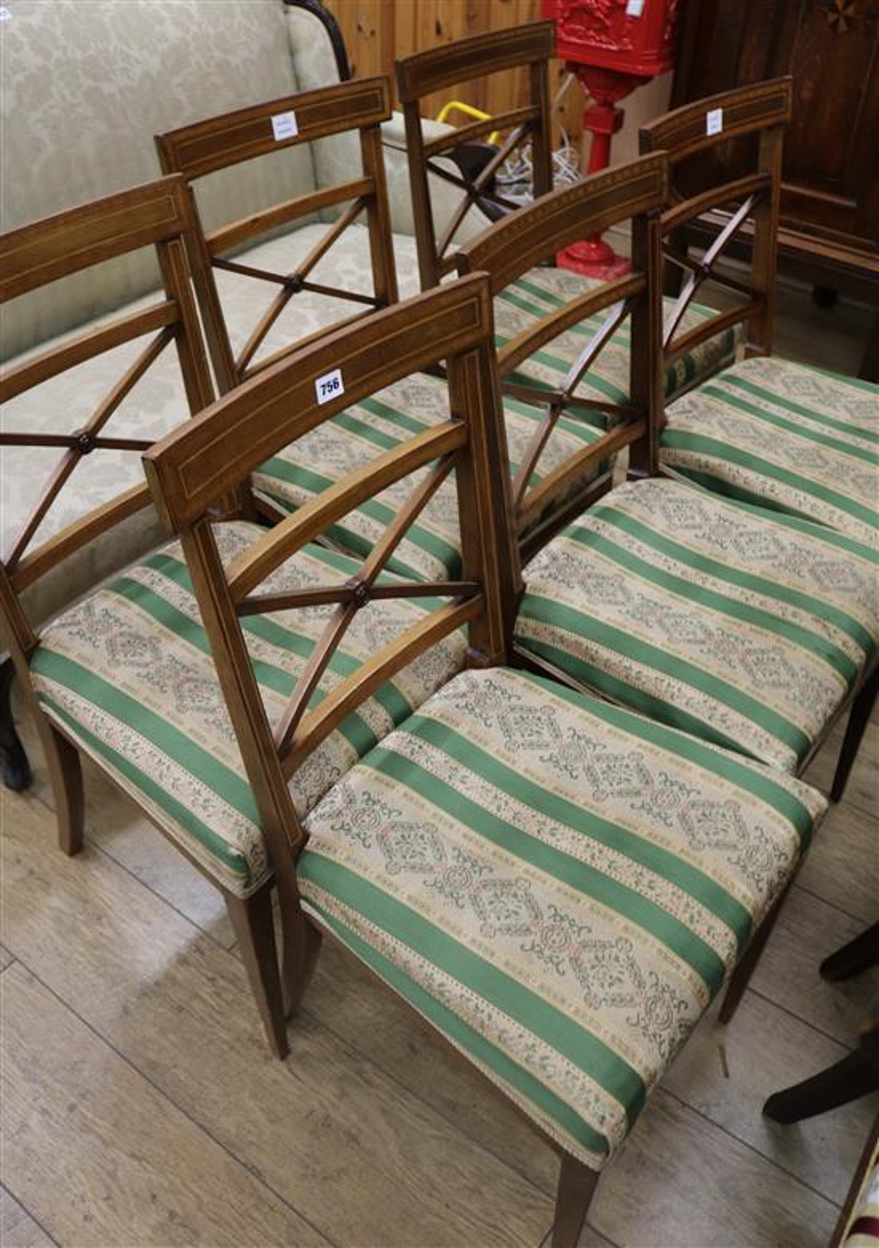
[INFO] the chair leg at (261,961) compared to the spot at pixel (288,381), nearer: the spot at pixel (288,381)
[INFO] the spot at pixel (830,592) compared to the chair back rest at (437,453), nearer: the chair back rest at (437,453)
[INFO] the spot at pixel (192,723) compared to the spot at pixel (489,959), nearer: the spot at pixel (489,959)
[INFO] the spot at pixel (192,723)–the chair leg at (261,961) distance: 26 cm
